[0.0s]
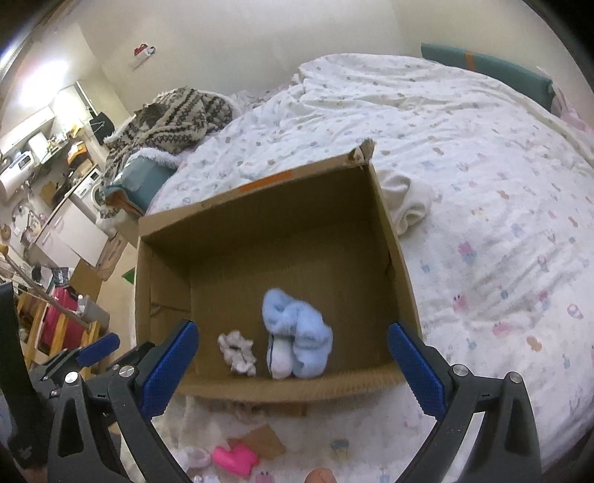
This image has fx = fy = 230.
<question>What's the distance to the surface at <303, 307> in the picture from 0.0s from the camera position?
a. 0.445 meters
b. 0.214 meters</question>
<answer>b.</answer>
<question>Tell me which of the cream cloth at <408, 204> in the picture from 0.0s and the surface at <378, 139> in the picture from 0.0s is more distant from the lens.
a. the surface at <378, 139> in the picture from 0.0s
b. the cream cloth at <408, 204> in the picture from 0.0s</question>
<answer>a.</answer>
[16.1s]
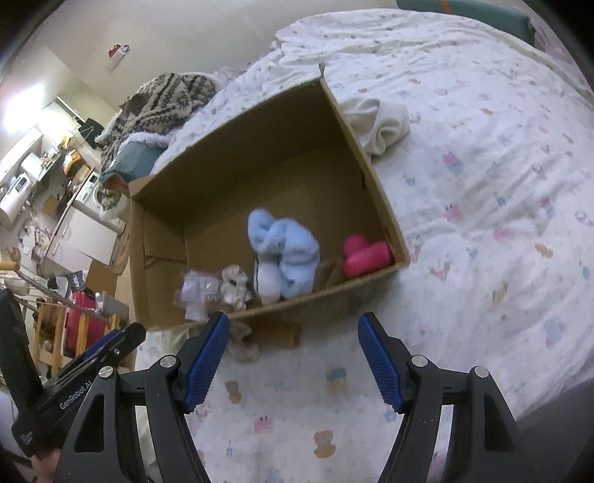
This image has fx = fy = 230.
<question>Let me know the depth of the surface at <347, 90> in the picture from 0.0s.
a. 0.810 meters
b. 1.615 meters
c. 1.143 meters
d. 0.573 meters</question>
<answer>a.</answer>
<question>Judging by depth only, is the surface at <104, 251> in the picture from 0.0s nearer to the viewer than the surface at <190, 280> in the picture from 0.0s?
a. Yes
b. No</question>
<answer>b.</answer>
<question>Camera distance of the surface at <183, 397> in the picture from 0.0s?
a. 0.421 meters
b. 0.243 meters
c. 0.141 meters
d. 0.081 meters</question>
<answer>b.</answer>
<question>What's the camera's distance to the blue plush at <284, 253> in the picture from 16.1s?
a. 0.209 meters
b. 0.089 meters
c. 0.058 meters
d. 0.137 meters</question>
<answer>a.</answer>
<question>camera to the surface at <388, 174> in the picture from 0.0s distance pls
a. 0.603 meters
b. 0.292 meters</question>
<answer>b.</answer>
